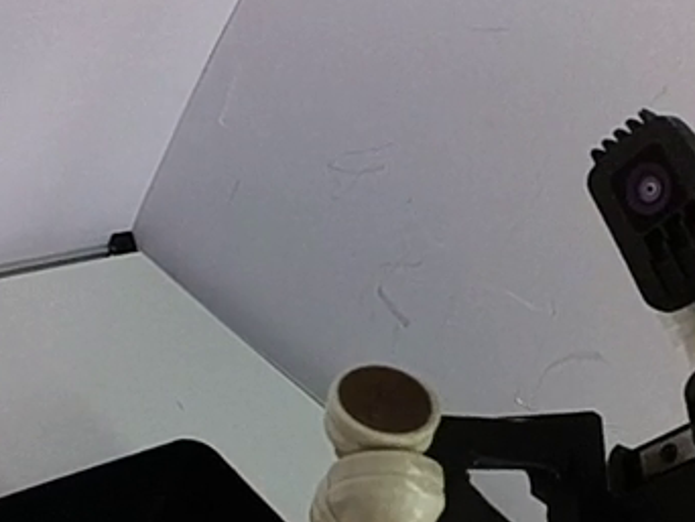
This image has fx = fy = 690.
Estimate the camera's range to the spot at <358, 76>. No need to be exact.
approximately 63 cm
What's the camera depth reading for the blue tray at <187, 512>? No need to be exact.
approximately 43 cm
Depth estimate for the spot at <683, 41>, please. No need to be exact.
approximately 50 cm
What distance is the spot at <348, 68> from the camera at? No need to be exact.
approximately 63 cm
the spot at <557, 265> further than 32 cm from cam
yes
